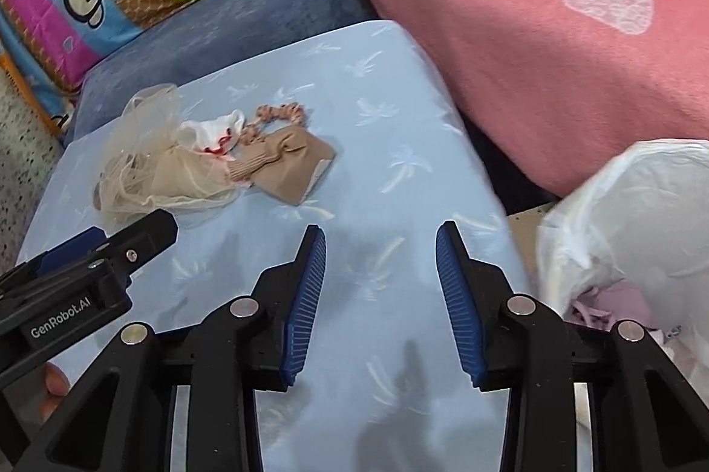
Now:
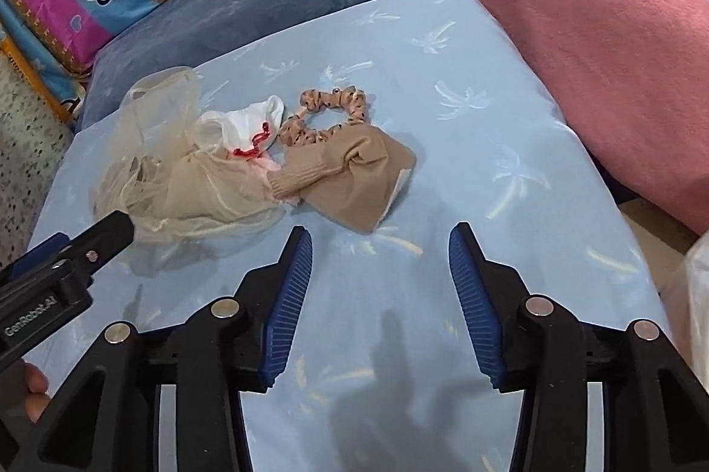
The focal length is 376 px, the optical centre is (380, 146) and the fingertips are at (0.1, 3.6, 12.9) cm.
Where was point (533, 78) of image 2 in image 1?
[434, 93]
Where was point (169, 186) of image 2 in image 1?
[155, 172]
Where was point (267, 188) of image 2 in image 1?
[227, 174]
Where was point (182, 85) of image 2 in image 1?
[167, 100]
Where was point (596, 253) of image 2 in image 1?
[463, 217]
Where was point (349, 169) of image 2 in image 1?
[282, 157]
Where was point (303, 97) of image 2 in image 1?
[259, 111]
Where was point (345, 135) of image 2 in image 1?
[281, 133]
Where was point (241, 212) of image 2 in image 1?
[208, 192]
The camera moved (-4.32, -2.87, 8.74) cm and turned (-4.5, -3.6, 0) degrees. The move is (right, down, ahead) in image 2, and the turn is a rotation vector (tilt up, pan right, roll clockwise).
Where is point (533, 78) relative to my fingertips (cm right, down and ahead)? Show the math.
In image 1: (434, 93)
Lens distortion: too large to triangulate
Depth by eye: about 27.8 cm
Right of the camera: about 12.2 cm
Down from the camera: about -5.4 cm
Offset = (right, down, depth) - fingertips = (12.2, -5.4, 27.8) - (0.1, 3.6, 12.9) = (12.1, -9.0, 14.9) cm
Between the fingers? no
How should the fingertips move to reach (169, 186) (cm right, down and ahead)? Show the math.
In image 1: (155, 172)
Lens distortion: large, but it has little effect on this depth
Corrected for the turn = (155, 172) rotated by (4.5, 3.6, 0) degrees = (186, 142)
Disparity in y = 142 - 186 = -44 px
Pixels from centre = 142 - 146 = -4 px
Depth = (focal length * move down - pixels from centre * move ahead) / disparity = (376 * (-2.87) - (-4) * 8.74) / (-44) = (-1079.12 - (-34.96)) / (-44) = -1044.16 / (-44) = 23.7 cm
Right of the camera: about -15.1 cm
Down from the camera: about 2.8 cm
Offset = (right, down, depth) - fingertips = (-15.1, 2.8, 23.7) - (0.1, 3.6, 12.9) = (-15.2, -0.8, 10.8) cm
Between the fingers? no
